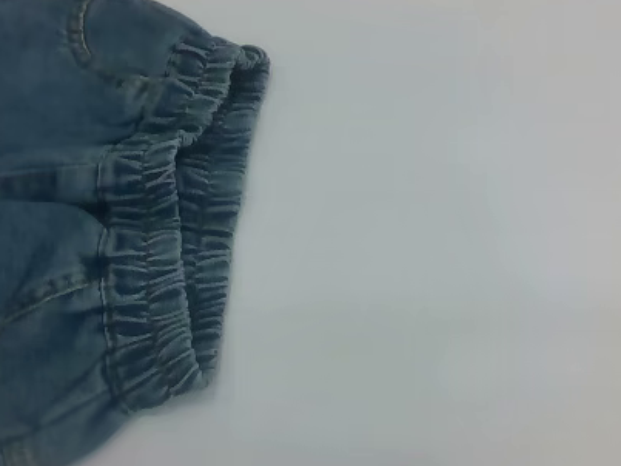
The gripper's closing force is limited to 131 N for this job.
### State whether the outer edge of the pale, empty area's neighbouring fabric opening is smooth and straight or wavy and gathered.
Wavy and gathered

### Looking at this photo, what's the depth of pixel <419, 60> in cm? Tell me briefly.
The distance between the lens and pixel <419, 60> is 58.8 cm.

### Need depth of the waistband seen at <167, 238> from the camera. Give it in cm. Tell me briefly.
The waistband seen at <167, 238> appears at a camera distance of 49.4 cm.

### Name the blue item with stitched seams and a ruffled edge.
Denim pants or shorts

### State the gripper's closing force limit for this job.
131 N

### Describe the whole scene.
A blue denim garment with a gathered elastic waistband lies at the left side of the view, partly cut off by the edge. It rests on a plain, pale surface. The rest of the surface is empty.

